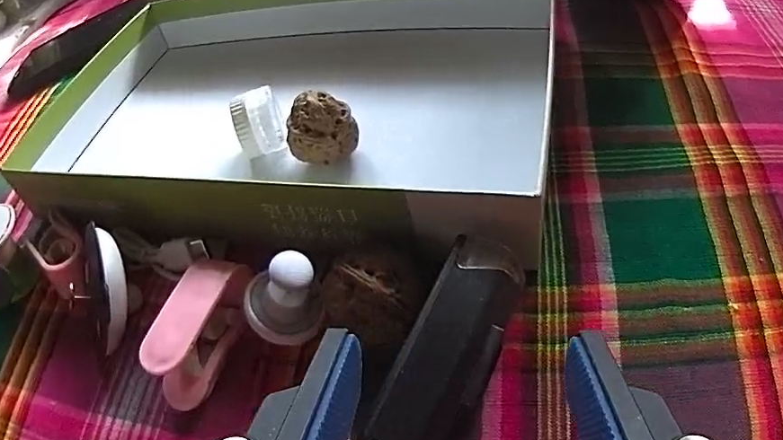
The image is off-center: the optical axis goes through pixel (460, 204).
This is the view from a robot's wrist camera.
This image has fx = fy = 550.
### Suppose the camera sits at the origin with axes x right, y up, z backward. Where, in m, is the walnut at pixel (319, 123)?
(-0.051, 0.030, -0.197)

